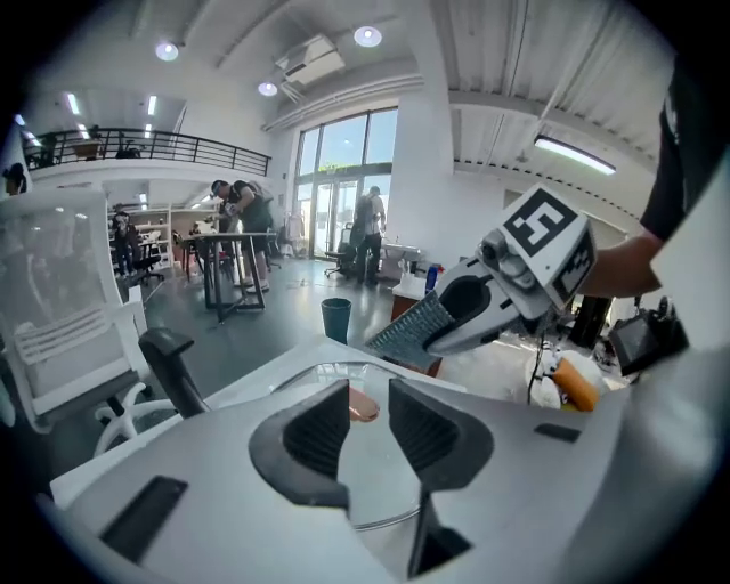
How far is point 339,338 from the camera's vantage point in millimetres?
1298

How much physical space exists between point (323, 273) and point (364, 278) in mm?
887

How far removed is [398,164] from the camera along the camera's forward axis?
3.071 meters

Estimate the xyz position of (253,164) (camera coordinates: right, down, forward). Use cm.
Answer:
(-346.5, -396.5, 401.2)

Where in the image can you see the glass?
(375, 480)

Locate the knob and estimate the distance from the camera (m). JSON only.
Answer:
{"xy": [363, 407], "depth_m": 0.209}

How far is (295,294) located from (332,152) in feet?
13.673

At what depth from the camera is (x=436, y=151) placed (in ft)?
8.833

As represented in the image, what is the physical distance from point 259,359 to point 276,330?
382mm

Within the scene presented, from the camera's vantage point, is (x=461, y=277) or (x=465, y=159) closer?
(x=461, y=277)

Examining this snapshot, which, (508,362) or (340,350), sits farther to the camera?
(508,362)

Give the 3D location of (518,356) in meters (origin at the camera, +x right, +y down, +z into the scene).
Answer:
(1.828, 0.767, 1.583)

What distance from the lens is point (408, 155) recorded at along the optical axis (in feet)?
9.604

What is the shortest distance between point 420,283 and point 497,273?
1171 mm

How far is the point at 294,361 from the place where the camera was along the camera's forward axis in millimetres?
370

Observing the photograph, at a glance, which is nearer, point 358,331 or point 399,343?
point 399,343

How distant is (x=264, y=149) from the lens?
13.261ft

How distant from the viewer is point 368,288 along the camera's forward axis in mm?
2922

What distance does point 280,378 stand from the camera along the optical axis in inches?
12.42
